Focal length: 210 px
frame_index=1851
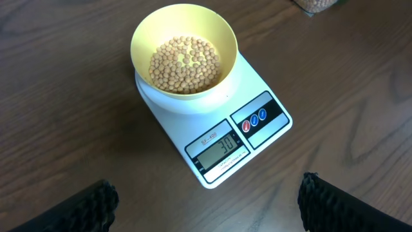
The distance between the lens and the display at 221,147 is 26.6 centimetres.
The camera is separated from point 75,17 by 33.3 centimetres.
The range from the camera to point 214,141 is 26.6 centimetres.
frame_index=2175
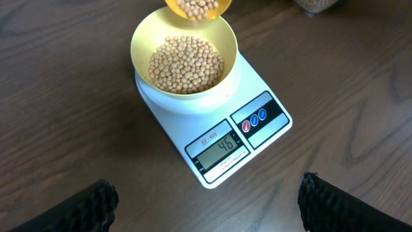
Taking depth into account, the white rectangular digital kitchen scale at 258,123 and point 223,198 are 10.7 centimetres apart.
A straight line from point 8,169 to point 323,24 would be 51.7 centimetres long.
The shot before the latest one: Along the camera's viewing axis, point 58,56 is 30.9 centimetres out.
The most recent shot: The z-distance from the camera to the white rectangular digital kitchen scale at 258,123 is 28.2 centimetres.
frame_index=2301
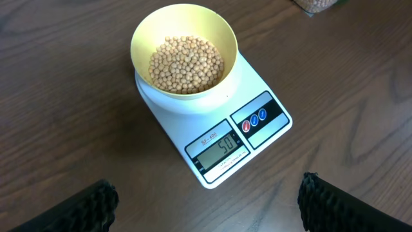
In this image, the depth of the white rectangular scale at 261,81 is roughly 29.6 centimetres.
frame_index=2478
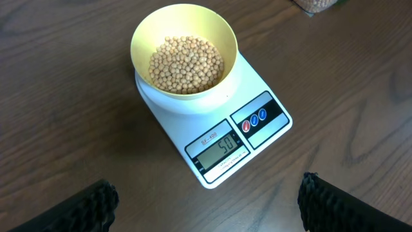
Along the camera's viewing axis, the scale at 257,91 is 29.1 centimetres out.
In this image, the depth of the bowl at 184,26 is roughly 27.2 centimetres.
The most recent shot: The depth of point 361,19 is 37.8 centimetres.
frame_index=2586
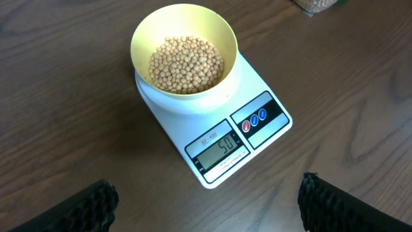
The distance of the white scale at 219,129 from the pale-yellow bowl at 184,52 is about 10.8 centimetres.
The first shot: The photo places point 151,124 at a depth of 28.6 centimetres.
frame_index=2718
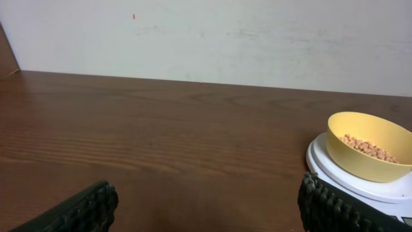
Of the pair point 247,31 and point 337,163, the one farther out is point 247,31.
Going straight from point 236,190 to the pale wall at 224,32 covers 40.4 centimetres.
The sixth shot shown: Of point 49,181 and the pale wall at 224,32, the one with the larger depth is the pale wall at 224,32.
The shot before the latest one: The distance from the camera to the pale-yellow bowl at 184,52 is 27.0 centimetres.
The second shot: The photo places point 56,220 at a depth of 6.3 centimetres.
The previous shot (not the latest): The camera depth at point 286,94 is 31.6 centimetres.
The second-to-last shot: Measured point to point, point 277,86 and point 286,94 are 1.9 centimetres apart.
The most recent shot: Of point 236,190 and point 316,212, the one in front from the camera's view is point 316,212.
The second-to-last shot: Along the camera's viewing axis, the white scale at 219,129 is 27.1 centimetres out.
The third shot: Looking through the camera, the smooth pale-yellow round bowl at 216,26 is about 25.7 centimetres away.
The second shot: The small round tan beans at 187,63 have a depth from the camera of 26.5 centimetres.
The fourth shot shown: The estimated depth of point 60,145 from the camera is 26.9 centimetres.
